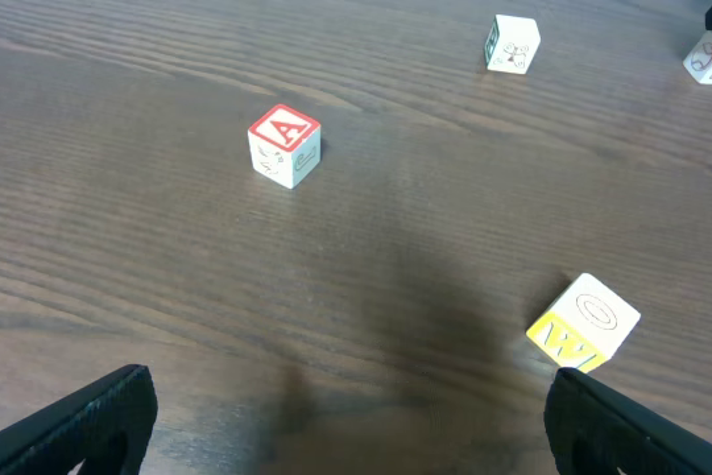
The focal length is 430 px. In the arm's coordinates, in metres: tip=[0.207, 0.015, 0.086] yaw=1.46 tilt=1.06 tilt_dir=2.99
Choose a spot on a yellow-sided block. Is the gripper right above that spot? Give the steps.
Yellow-sided block: pixel (557, 337)
Spot straight below the gripper: (325, 454)
Gap right in the image: about 0.102 m
Gap up in the image: about 0.048 m
Image right, in the arm's axes = (cos(yaw), sin(yaw)) = (cos(1.46), sin(1.46)) = (0.111, 0.994)
Image up, in the arm's axes = (-sin(yaw), cos(yaw)) = (-0.994, 0.111)
Move = gap right * image right + gap up * image up = 0.102 * (0.111, 0.994) + 0.048 * (-0.994, 0.111) = (-0.036, 0.107) m
Target = tip + move = (0.207, 0.015) + (-0.036, 0.107) = (0.171, 0.122) m
Distance to move = sqrt((-0.036)^2 + 0.107^2) = 0.113 m
Lined up (within 0.02 m)? 0.113 >= 0.02, so no
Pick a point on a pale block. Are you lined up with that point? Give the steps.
Pale block: pixel (512, 44)
Spot straight below the gripper: (325, 454)
Gap right in the image: about 0.124 m
Gap up in the image: about 0.268 m
Image right, in the arm's axes = (cos(yaw), sin(yaw)) = (cos(1.46), sin(1.46)) = (0.111, 0.994)
Image up, in the arm's axes = (-sin(yaw), cos(yaw)) = (-0.994, 0.111)
Move = gap right * image right + gap up * image up = 0.124 * (0.111, 0.994) + 0.268 * (-0.994, 0.111) = (-0.253, 0.153) m
Target = tip + move = (0.207, 0.015) + (-0.253, 0.153) = (-0.046, 0.168) m
Distance to move = sqrt((-0.253)^2 + 0.153^2) = 0.296 m
Lined up (within 0.02 m)? 0.296 >= 0.02, so no
